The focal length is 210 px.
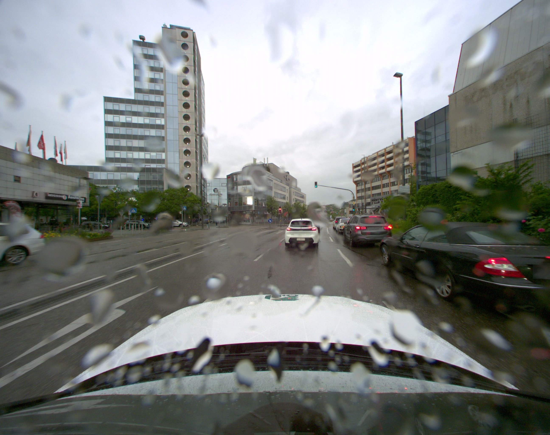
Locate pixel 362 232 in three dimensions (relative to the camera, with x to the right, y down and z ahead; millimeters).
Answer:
(3872, 716, 9484)

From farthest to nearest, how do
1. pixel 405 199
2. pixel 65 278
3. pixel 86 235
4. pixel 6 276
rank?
pixel 405 199, pixel 86 235, pixel 6 276, pixel 65 278

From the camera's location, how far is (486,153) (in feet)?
47.7

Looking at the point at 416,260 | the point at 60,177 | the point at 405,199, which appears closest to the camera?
the point at 416,260

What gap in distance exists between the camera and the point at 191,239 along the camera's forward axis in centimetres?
1428

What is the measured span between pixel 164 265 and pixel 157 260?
97 centimetres

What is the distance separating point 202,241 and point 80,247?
594 centimetres

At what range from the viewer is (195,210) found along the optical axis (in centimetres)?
5339

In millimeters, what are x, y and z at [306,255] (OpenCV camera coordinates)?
(1102, 1532, 8181)

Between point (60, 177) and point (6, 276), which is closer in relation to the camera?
point (6, 276)

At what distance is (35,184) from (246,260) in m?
28.0

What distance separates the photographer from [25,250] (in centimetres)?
720

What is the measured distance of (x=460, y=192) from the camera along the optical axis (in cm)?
1388

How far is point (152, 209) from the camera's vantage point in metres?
51.5

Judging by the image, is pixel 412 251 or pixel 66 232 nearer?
pixel 412 251

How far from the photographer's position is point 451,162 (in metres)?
16.6

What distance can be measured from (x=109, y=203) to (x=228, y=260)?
193ft

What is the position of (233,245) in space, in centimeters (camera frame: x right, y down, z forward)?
(-249, 155, 1118)

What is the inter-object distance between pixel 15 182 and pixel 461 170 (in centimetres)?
3890

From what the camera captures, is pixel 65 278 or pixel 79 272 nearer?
pixel 65 278

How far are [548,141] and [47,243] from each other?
25.1m

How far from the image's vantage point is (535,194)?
22.5ft

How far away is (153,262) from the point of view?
22.8 feet
